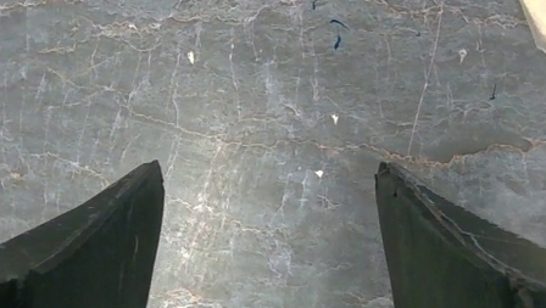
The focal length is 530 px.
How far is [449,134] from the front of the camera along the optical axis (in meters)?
0.21

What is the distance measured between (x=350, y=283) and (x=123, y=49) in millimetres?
149

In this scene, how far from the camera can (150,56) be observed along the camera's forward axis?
24.7 centimetres

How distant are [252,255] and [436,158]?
3.44 inches

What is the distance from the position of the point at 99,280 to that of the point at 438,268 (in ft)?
0.20

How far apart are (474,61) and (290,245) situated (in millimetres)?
108

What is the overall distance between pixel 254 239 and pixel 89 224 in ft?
0.45

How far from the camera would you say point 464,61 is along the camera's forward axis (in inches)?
8.31

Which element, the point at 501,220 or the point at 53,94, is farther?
the point at 53,94

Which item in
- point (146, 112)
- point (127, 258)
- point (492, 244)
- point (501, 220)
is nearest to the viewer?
point (492, 244)

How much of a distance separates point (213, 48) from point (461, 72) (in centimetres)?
10.8

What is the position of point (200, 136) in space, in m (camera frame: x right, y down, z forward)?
(-0.033, -0.008, 0.239)

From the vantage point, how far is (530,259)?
8.1 cm

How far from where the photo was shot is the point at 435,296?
99 millimetres

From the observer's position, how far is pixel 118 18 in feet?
0.83

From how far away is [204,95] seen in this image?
0.24 meters

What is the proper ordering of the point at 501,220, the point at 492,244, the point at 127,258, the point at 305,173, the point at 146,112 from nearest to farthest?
1. the point at 492,244
2. the point at 127,258
3. the point at 501,220
4. the point at 305,173
5. the point at 146,112

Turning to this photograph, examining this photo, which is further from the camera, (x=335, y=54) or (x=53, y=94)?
(x=53, y=94)

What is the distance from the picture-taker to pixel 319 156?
225 millimetres

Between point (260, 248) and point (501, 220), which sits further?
point (260, 248)

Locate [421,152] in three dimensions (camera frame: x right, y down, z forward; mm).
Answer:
(60, -1, 215)

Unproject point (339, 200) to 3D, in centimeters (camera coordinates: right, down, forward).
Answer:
(2.8, 1.9, 22.2)

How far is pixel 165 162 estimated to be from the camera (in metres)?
0.24
